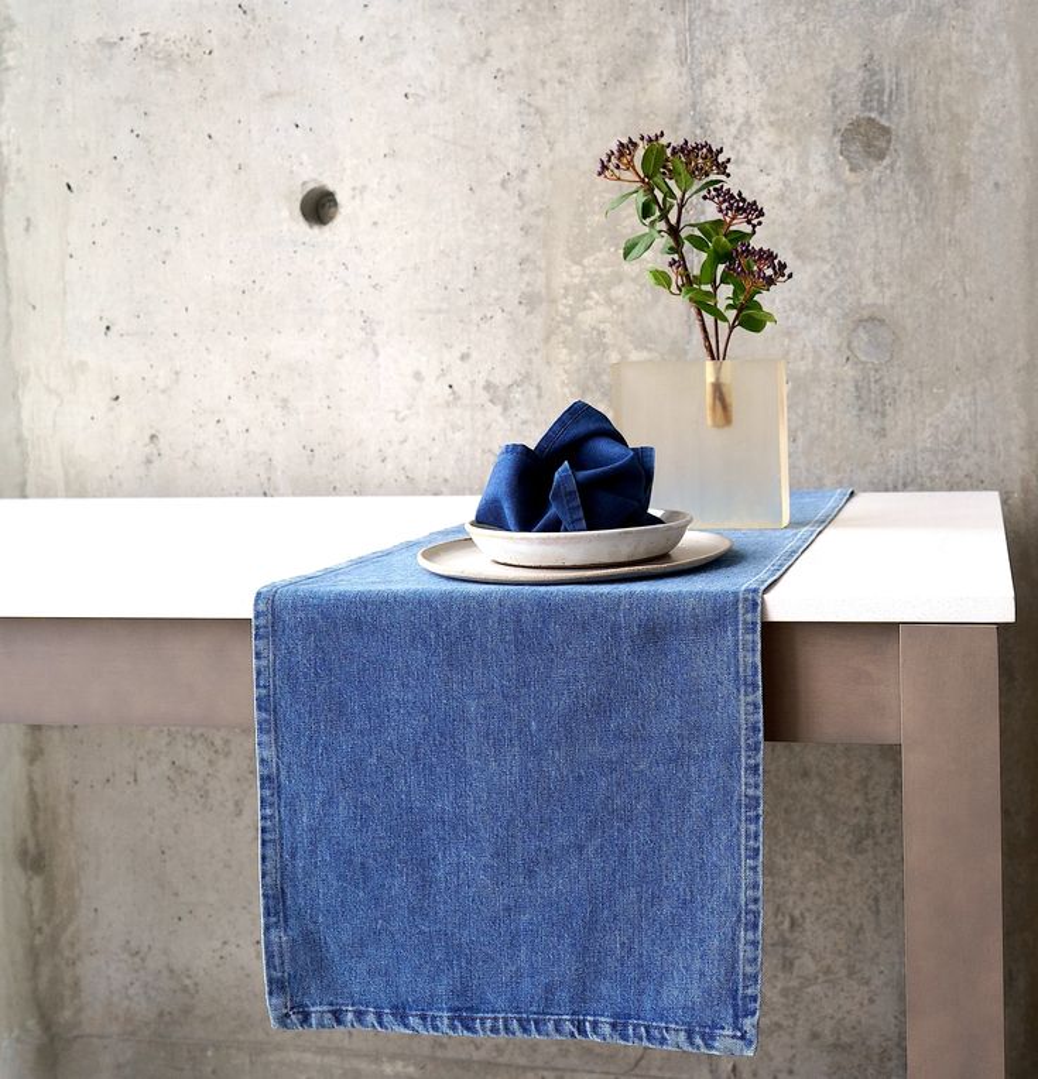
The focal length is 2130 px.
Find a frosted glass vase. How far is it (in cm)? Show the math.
Location: (711, 437)
Edge pixels: (639, 362), (788, 521)
Size in the image = sqrt((788 - 639)^2 + (521 - 362)^2) = 218 px
Real size ≈ 21.9 cm
Distance = focal length * real size / size in the image = 2130 * 21.9 / 218 = 214.0 cm
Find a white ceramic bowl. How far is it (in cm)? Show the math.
Location: (581, 544)
Edge pixels: (479, 547), (685, 530)
Size in the image = sqrt((685 - 479)^2 + (547 - 530)^2) = 207 px
Real size ≈ 17.7 cm
Distance = focal length * real size / size in the image = 2130 * 17.7 / 207 = 182.1 cm
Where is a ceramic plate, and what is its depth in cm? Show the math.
Location: (574, 575)
Edge pixels: (418, 564), (729, 550)
Size in the image = sqrt((729 - 418)^2 + (564 - 550)^2) = 311 px
Real size ≈ 27.0 cm
Distance = focal length * real size / size in the image = 2130 * 27.0 / 311 = 184.9 cm
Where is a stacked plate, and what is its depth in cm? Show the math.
Location: (574, 552)
Edge pixels: (418, 561), (729, 544)
Size in the image = sqrt((729 - 418)^2 + (561 - 544)^2) = 311 px
Real size ≈ 26.7 cm
Distance = focal length * real size / size in the image = 2130 * 26.7 / 311 = 182.9 cm
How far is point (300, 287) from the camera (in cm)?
275.8
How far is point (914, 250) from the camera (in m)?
2.526
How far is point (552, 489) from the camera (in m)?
1.821
